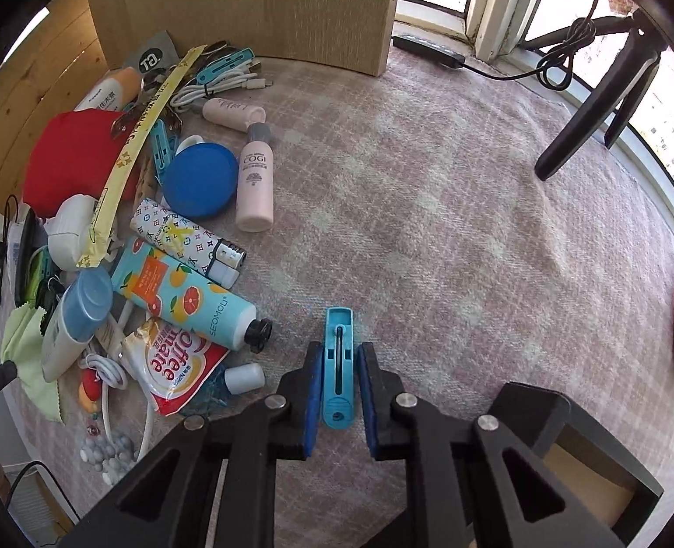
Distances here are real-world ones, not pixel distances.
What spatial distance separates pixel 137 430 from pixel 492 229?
0.263 m

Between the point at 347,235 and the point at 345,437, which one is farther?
the point at 347,235

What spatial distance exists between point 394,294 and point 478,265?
0.051m

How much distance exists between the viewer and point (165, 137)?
0.489 ft

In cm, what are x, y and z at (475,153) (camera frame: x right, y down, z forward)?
(9.2, -8.1, 15.1)

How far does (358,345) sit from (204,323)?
0.075 metres

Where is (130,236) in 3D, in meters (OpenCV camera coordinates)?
(-0.152, -0.028, 0.155)

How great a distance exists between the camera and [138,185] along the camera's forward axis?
0.495 feet

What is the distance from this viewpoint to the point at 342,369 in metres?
0.109

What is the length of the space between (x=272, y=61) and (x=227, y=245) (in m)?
0.190

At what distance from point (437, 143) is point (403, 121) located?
1.11 inches

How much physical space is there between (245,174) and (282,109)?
0.074 meters

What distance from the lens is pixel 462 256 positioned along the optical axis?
135mm

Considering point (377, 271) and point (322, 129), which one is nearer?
point (377, 271)

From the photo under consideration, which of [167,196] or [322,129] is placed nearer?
[167,196]

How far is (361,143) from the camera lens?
0.156 m

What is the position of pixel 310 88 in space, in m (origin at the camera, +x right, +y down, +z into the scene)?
(-0.021, -0.145, 0.174)

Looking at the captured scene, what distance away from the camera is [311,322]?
0.133m

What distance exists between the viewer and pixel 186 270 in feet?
0.413

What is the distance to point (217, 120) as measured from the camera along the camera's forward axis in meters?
0.157

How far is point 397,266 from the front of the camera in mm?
136
